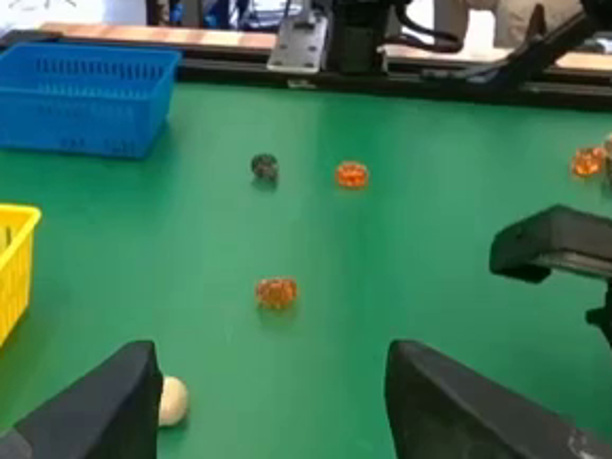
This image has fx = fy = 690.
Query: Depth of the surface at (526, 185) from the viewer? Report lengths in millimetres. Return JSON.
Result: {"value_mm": 547}
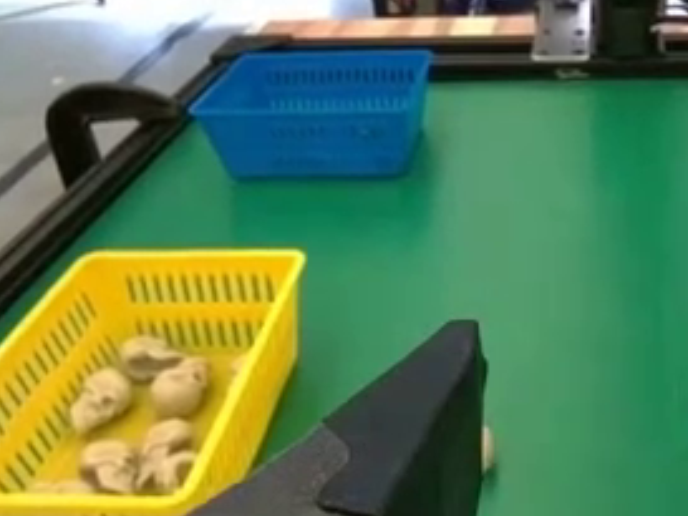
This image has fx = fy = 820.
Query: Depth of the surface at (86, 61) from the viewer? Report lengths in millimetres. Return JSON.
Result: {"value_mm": 3275}
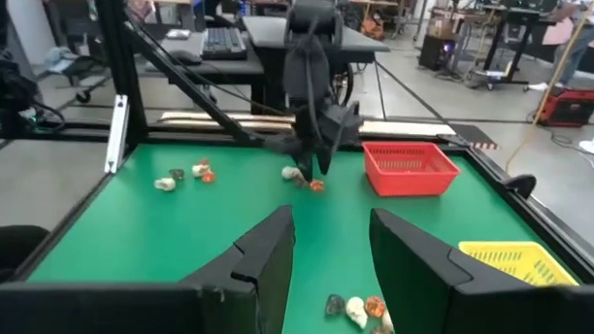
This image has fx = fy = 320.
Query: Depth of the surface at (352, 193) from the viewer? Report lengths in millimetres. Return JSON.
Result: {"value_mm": 569}
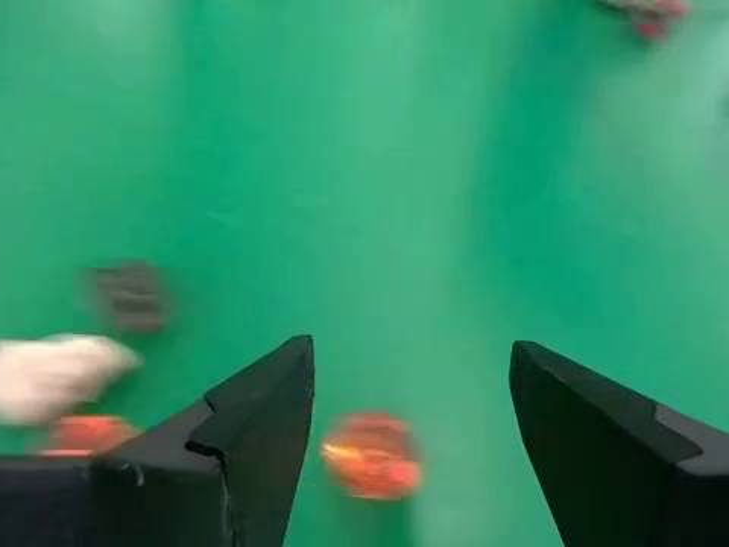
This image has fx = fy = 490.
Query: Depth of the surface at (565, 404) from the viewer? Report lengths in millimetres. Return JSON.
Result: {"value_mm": 80}
